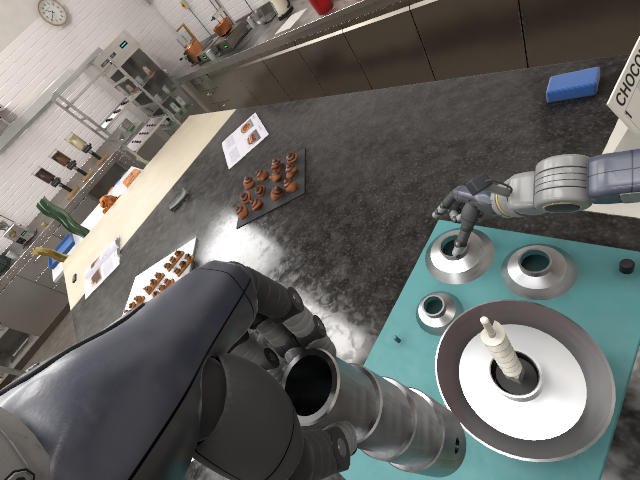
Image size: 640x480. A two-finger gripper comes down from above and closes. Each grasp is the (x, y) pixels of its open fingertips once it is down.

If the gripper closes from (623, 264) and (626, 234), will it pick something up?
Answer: No

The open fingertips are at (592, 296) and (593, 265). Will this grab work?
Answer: No

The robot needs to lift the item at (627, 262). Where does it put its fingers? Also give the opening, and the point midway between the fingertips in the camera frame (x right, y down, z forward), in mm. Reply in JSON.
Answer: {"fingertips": [[626, 284], [628, 253]], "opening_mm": 61, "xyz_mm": [518, 49, 540]}

